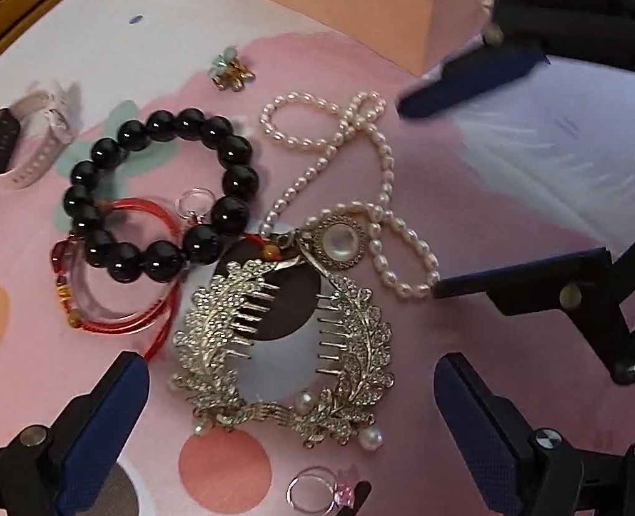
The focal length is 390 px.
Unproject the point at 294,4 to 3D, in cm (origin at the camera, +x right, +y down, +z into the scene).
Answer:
(-1.1, -15.5, 19.8)

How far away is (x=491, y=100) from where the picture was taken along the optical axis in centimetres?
17.1

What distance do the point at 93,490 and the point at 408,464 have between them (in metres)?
0.099

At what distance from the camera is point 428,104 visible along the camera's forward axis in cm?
13.2

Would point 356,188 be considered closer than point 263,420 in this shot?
No

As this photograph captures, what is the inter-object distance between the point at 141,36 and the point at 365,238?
8.01 inches

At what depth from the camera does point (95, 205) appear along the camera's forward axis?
141mm

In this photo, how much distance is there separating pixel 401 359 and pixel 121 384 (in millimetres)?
92

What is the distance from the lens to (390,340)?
0.133 metres

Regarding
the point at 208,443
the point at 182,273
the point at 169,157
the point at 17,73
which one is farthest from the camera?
the point at 17,73

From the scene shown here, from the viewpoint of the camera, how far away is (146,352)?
0.132m

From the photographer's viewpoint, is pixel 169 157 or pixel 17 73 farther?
pixel 17 73

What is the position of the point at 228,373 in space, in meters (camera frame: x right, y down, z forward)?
(-0.031, 0.040, 0.127)

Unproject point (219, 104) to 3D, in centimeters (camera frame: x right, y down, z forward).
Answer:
(-4.8, -7.6, 17.6)

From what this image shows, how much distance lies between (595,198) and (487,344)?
0.314ft

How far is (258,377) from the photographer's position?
0.130 metres

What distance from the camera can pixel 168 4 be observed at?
220mm

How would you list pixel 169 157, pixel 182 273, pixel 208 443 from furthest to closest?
pixel 169 157
pixel 182 273
pixel 208 443

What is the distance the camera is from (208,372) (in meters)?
0.124

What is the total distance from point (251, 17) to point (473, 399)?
23.1cm

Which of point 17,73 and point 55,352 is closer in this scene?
point 55,352

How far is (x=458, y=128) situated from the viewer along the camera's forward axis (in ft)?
0.541

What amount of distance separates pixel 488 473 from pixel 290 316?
0.283ft
